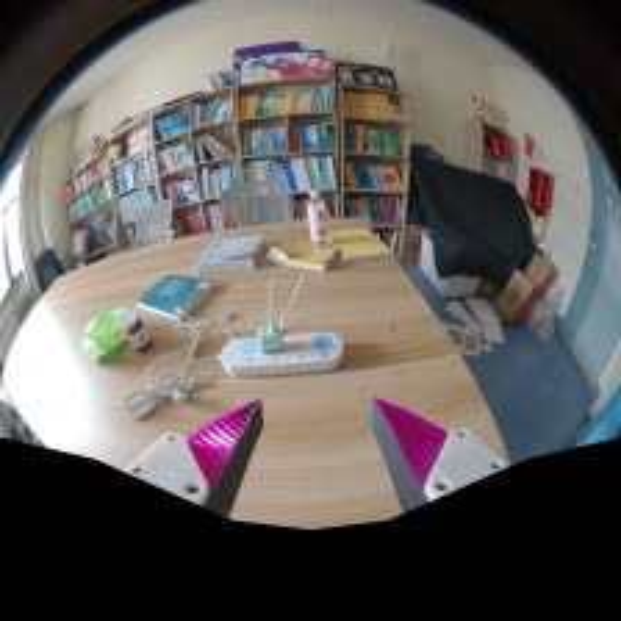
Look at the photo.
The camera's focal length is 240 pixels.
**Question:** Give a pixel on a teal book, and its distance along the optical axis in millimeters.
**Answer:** [176, 295], 649 mm

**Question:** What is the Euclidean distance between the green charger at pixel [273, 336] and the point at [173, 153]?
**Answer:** 2165 mm

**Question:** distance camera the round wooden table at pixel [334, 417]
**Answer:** 364 mm

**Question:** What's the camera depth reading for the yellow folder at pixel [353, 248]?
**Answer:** 831 mm

